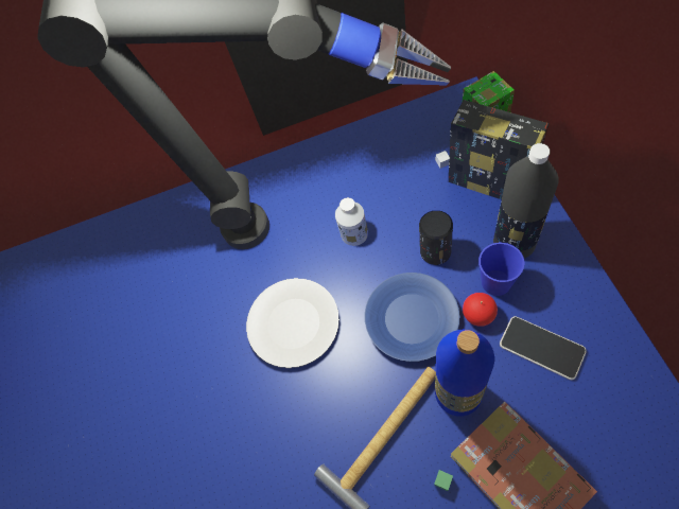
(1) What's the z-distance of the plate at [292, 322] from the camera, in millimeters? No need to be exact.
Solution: approx. 1167 mm
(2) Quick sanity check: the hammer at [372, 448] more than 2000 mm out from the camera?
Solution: no
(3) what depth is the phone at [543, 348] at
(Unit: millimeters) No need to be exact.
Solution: approx. 1063 mm
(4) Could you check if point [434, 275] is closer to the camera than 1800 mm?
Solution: yes
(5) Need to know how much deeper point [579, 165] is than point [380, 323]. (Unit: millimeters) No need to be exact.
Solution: approx. 925 mm
